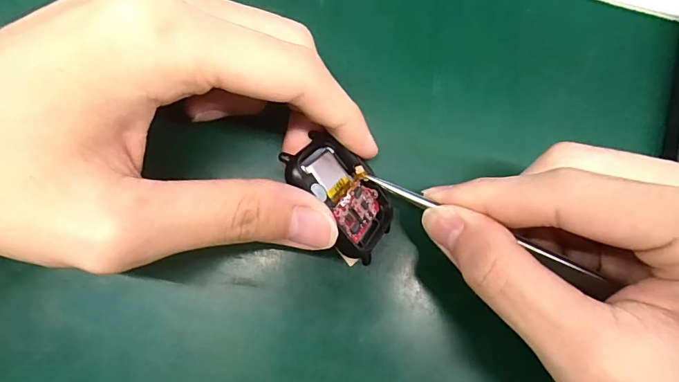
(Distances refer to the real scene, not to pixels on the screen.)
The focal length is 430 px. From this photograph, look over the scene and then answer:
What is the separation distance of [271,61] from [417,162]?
0.08m

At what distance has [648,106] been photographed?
0.20m

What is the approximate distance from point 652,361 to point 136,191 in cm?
14.9

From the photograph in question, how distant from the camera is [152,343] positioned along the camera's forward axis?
0.533ft

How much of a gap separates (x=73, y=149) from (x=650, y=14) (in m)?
0.25

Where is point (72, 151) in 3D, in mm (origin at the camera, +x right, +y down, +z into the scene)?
(-70, -10, 113)

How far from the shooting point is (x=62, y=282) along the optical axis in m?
0.16

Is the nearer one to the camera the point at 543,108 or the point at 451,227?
the point at 451,227

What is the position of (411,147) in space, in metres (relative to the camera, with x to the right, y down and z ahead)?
(0.031, -0.019, 0.185)

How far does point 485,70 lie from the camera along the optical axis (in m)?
0.20

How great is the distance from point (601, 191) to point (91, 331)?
18.0 cm

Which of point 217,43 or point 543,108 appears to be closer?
point 217,43

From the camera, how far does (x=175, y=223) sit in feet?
0.40

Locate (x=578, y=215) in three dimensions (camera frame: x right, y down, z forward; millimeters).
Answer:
(70, 7, 126)

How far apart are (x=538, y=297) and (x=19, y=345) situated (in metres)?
0.18

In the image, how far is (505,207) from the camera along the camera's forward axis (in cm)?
14.1

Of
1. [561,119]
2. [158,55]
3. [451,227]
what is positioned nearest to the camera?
[158,55]

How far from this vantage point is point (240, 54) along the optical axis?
12.3 centimetres

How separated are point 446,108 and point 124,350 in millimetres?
163

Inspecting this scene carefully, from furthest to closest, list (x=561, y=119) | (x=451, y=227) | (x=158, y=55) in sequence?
(x=561, y=119) > (x=451, y=227) > (x=158, y=55)

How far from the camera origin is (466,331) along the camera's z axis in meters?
0.17

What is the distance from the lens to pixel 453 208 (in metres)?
0.15

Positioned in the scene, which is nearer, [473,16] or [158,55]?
[158,55]
